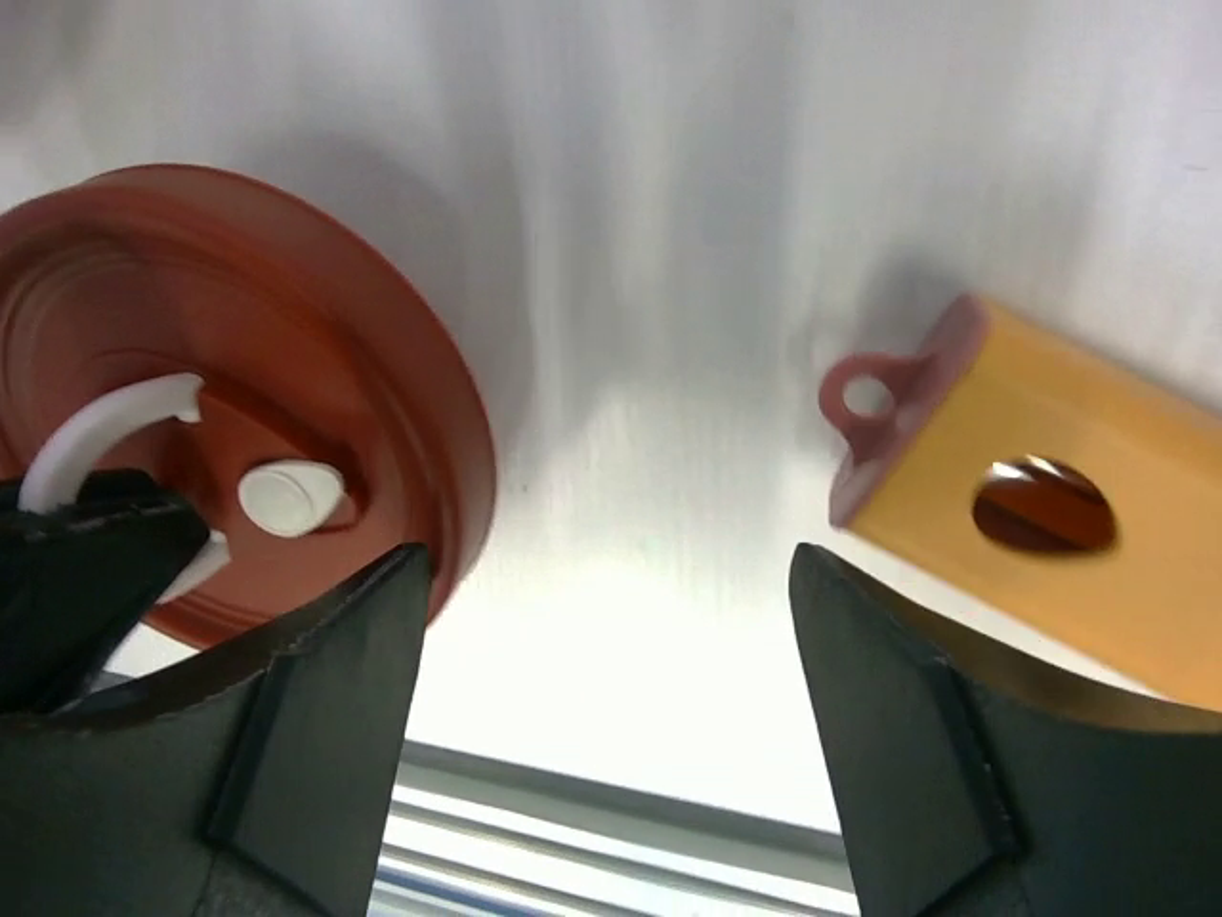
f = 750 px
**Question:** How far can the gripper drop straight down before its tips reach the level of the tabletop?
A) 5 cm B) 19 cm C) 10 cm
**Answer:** A)

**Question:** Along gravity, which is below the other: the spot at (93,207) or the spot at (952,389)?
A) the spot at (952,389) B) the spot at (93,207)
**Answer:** A)

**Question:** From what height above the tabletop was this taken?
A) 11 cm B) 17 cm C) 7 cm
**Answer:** B)

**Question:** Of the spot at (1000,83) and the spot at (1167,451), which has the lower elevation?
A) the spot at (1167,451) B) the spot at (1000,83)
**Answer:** B)

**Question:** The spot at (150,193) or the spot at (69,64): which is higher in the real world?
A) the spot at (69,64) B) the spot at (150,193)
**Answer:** B)

